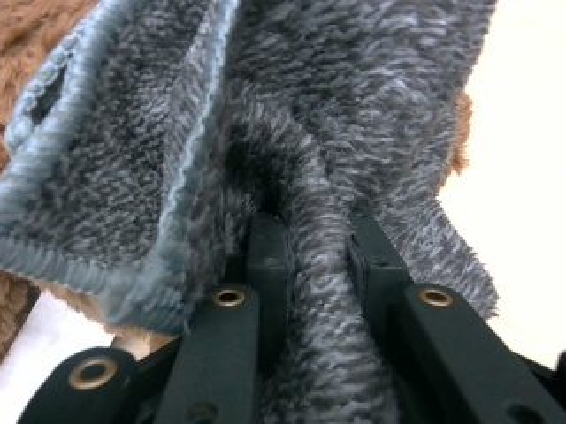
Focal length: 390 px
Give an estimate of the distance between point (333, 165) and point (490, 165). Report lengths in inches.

6.6

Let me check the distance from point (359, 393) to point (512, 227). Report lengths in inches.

7.6

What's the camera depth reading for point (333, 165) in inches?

4.6

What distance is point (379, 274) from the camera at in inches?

3.2

